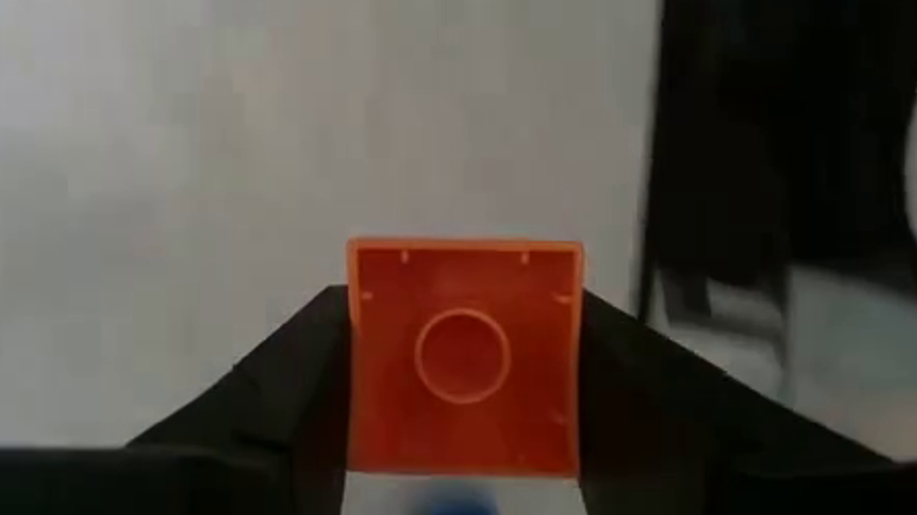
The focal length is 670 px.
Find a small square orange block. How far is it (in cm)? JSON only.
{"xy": [466, 353], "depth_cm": 8.8}
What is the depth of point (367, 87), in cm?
29.9
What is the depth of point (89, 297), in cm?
24.6
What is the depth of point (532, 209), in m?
0.350
